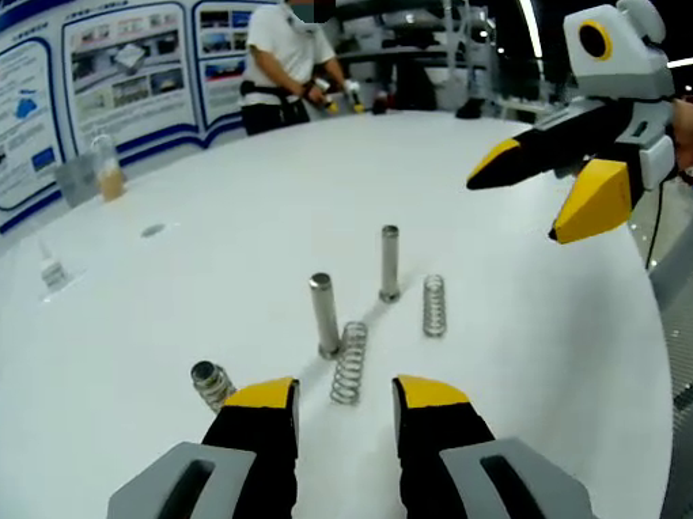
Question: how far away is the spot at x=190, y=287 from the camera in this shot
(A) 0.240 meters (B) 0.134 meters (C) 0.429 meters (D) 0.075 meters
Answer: A

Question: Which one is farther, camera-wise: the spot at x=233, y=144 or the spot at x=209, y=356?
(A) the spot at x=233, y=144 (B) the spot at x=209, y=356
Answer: A

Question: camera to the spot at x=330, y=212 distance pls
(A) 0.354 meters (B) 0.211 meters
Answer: A

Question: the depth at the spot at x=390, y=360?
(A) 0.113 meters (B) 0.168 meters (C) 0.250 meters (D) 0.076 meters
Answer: B

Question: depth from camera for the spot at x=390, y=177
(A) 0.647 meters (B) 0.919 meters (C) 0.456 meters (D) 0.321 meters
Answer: C

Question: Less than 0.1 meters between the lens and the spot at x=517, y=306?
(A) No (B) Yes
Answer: A

